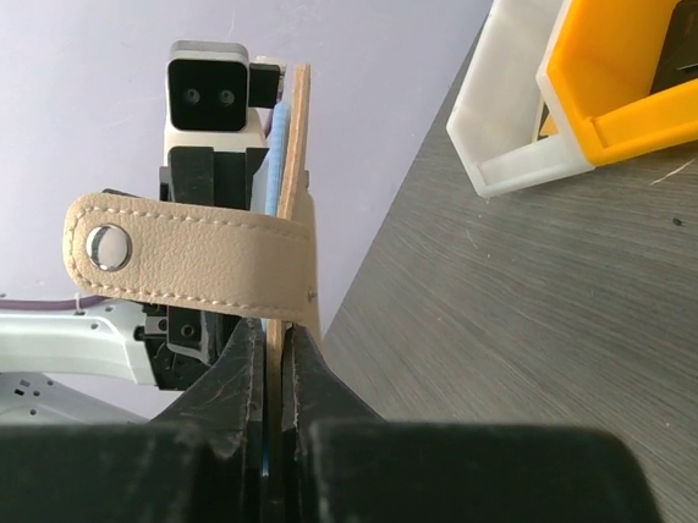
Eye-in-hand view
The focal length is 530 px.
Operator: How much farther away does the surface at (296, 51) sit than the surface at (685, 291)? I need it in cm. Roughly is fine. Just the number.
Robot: 45
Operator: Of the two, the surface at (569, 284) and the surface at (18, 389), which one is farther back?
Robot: surface at (18, 389)
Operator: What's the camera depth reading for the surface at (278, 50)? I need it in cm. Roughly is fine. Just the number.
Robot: 73
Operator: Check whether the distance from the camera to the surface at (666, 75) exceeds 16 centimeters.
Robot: Yes
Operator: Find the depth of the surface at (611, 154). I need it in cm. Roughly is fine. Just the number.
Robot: 33
